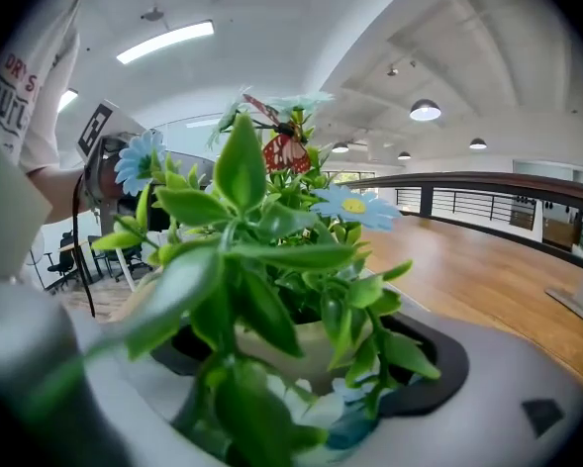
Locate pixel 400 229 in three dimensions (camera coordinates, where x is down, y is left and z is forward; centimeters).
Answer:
(-1.6, -38.4, 45.6)

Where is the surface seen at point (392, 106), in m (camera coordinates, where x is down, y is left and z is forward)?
(-3.678, -2.843, 2.984)

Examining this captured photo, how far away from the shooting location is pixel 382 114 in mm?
3444

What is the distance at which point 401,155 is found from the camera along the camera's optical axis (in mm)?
4625

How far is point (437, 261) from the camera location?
22.3cm

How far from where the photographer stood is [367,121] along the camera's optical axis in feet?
12.924

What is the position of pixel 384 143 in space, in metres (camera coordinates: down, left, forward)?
(-3.333, -3.399, 4.477)

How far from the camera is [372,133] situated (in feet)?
14.373

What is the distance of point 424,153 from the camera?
431.0 centimetres

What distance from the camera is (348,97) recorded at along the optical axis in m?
2.936

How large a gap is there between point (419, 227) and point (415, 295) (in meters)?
0.438

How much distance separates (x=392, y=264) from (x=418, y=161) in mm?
7475

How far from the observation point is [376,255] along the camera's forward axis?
29.8cm

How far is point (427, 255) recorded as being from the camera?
25.4 centimetres
